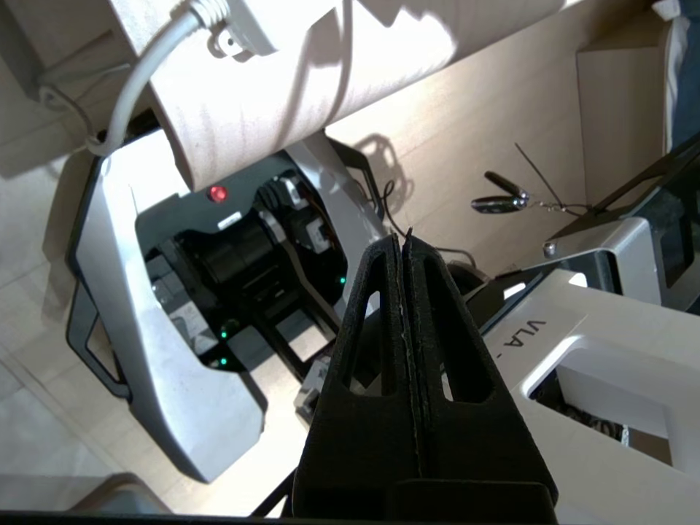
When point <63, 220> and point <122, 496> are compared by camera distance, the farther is point <122, 496>.
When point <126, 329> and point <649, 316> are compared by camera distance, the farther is point <126, 329>.
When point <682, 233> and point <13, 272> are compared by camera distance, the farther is point <13, 272>.
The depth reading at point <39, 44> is seventy-seven centimetres.
